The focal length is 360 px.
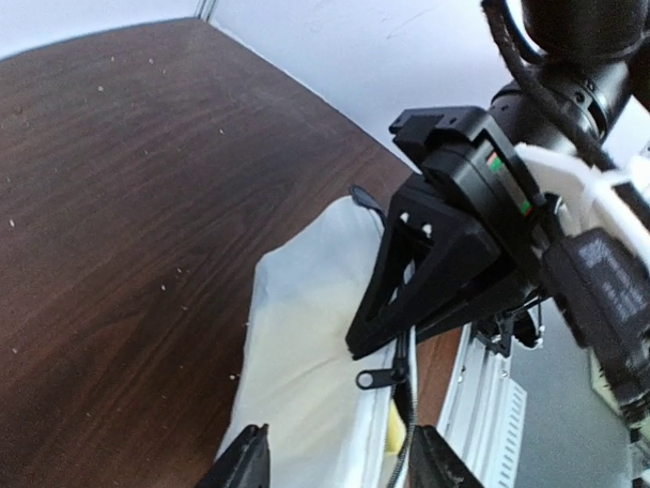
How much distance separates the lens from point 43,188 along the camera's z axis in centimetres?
25.9

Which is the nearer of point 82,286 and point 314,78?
point 82,286

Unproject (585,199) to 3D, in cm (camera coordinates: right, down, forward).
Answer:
(7.7, -1.4, 8.7)

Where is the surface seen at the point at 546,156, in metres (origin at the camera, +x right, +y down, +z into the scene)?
(0.075, -0.030, 0.104)

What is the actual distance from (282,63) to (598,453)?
87.5 cm

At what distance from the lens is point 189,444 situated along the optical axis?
0.209 metres

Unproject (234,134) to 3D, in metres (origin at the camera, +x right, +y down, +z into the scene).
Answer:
(-0.114, -0.138, 0.431)

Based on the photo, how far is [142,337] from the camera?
23.8 centimetres

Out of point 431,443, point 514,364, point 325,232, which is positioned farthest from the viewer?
point 514,364

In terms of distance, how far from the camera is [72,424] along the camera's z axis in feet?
0.578

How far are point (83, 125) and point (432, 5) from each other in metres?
0.540

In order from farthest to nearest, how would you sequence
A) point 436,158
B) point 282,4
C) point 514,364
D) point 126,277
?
point 282,4 → point 514,364 → point 126,277 → point 436,158

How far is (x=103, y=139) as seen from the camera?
0.325m

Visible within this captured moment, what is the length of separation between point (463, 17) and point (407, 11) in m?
0.094

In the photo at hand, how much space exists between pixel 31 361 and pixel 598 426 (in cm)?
74.1

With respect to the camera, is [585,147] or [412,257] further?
[412,257]

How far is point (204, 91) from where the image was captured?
457mm

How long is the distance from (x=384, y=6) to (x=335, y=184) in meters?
0.349

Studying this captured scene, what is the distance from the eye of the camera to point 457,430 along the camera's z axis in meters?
0.316

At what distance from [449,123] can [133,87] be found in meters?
0.439

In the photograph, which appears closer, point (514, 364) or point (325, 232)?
point (325, 232)

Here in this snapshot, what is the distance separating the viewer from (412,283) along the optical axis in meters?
0.137

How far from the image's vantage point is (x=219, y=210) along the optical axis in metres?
0.346
